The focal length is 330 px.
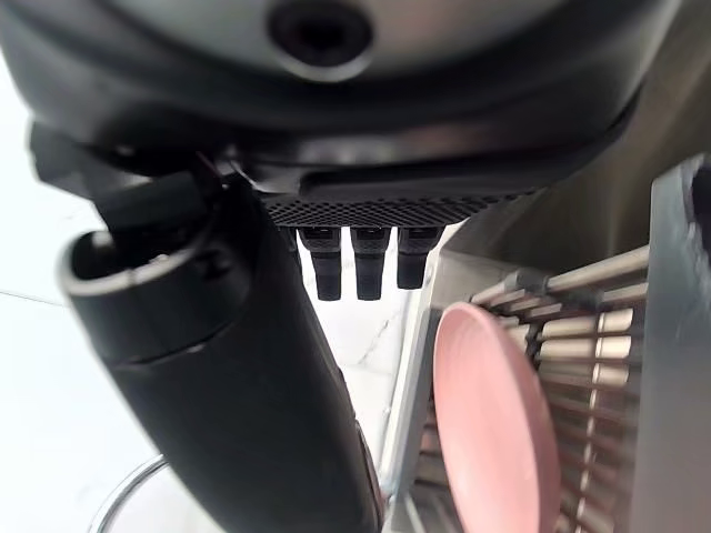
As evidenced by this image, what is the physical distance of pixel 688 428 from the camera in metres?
0.079

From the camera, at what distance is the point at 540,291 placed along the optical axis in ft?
0.857

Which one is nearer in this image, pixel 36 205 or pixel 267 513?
pixel 267 513

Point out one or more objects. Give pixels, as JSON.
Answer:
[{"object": "plate", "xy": [500, 428]}]

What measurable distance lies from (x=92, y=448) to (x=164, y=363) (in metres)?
0.544

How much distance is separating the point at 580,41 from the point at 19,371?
64.4cm

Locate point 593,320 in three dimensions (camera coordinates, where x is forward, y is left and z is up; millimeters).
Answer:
(227, -162, -29)

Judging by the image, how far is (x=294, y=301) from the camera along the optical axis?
6.4 centimetres

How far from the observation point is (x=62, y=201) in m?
0.464

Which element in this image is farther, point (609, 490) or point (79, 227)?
point (79, 227)

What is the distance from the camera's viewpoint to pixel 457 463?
32.6 centimetres

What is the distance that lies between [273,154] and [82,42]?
2.4cm

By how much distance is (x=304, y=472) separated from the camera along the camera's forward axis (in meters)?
0.069

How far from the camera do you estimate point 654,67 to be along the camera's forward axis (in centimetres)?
16.4

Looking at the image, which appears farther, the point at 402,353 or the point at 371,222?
the point at 402,353

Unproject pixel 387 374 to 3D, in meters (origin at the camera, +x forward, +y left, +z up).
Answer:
(0.572, -0.055, -0.166)

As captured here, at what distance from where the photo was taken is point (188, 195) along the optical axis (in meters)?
0.050
